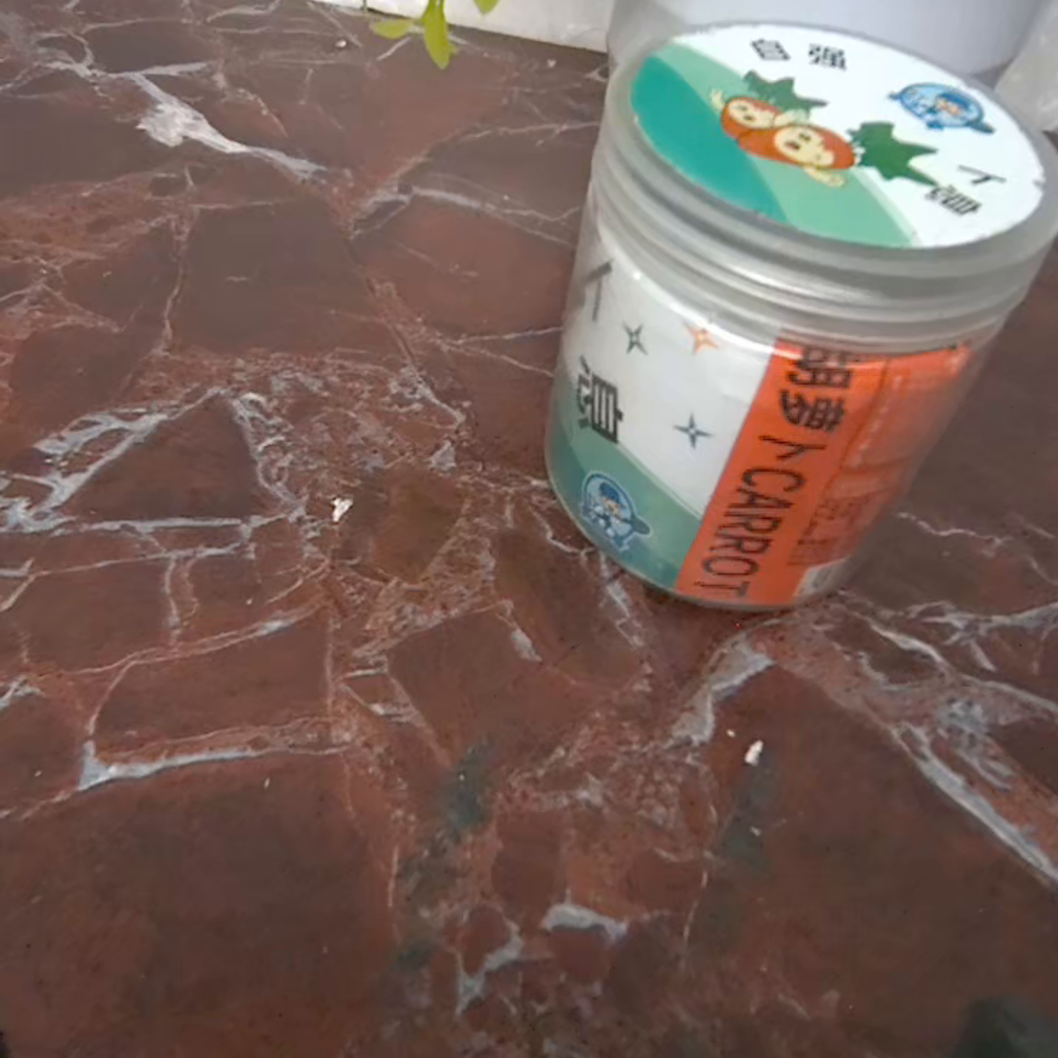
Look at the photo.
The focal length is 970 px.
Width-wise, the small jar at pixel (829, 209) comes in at 7.7cm.
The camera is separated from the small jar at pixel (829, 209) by 16.0cm.
